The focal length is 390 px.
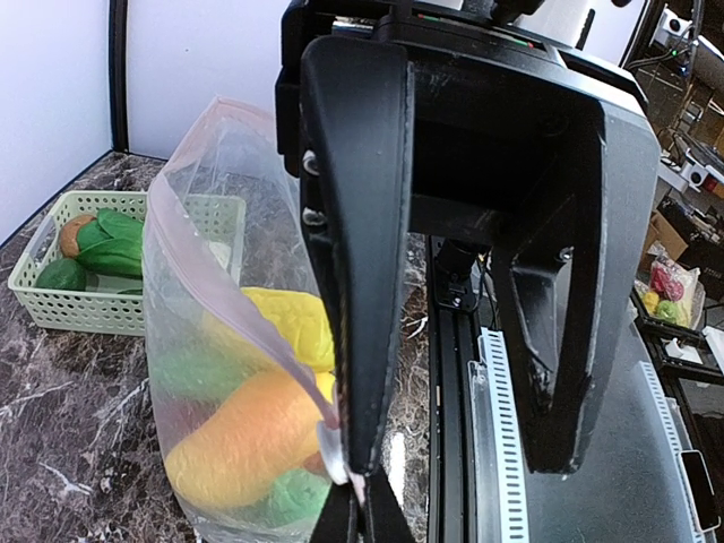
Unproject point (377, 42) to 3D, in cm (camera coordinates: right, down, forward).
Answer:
(0.5, -4.4, 6.6)

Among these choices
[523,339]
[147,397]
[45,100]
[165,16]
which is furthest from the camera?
[165,16]

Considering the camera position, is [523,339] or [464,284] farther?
[464,284]

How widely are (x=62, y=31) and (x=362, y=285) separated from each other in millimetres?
798

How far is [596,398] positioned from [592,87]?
70 mm

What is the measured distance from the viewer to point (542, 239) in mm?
96

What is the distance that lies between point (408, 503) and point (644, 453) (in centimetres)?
41.0

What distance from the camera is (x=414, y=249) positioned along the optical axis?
68.9cm

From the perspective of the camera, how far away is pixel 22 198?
0.513 meters

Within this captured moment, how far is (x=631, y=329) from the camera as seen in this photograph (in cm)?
66.8

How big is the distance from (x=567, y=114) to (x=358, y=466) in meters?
0.086

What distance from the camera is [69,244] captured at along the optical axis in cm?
44.0

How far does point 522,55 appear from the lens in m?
0.073

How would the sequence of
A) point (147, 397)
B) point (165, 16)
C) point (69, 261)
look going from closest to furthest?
point (147, 397), point (69, 261), point (165, 16)

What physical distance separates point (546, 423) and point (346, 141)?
7.0 centimetres

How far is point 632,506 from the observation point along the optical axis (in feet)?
1.227

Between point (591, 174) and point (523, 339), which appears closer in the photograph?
point (591, 174)

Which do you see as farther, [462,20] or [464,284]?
[464,284]

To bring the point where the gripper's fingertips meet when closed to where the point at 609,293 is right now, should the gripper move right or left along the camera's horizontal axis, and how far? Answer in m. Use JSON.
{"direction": "right", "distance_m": 0.047}

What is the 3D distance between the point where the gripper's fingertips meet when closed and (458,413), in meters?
0.405

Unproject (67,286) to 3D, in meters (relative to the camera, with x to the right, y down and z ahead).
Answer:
(-0.351, 0.017, 0.389)

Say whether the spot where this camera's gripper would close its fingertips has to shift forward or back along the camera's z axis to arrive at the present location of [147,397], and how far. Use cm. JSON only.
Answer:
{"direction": "forward", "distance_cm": 28.4}

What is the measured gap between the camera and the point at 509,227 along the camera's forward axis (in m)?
0.112

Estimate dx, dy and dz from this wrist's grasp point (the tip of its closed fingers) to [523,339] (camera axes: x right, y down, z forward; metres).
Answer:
(0.041, -0.037, 0.000)

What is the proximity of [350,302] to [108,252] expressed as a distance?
0.495 metres

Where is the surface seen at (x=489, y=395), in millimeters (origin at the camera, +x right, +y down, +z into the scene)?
(184, 164, 483)

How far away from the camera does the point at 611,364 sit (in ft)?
0.205
